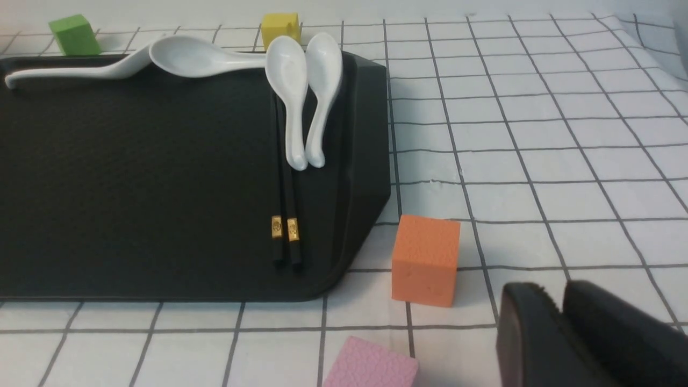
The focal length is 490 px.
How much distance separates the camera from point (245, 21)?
0.565 metres

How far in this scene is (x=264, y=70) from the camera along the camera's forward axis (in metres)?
0.471

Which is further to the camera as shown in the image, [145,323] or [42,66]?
[42,66]

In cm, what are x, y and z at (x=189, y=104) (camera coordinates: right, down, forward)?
(-13.7, -8.3, 43.3)

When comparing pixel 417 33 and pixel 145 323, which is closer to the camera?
pixel 145 323

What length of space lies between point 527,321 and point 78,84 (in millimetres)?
490

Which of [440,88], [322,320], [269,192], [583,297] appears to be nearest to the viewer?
[583,297]

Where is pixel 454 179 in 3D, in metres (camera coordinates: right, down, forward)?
(0.079, -0.013, 0.348)

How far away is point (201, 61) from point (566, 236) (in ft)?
1.156

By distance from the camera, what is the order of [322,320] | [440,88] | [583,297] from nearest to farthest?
[583,297] → [322,320] → [440,88]

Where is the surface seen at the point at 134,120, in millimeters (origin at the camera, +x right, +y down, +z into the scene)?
(-178, -66, 417)

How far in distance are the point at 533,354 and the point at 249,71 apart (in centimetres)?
43.3

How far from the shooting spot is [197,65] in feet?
1.518

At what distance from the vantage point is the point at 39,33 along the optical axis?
56.5 centimetres

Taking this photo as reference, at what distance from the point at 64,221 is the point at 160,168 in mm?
73

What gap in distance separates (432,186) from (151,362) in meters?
0.207

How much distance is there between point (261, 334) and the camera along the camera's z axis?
261 mm

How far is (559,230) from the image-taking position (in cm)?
30.7

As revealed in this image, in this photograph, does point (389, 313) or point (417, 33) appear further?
point (417, 33)

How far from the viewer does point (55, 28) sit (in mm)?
493

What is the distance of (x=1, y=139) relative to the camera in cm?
40.4

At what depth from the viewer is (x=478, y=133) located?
1.269ft

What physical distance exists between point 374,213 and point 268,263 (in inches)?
2.79
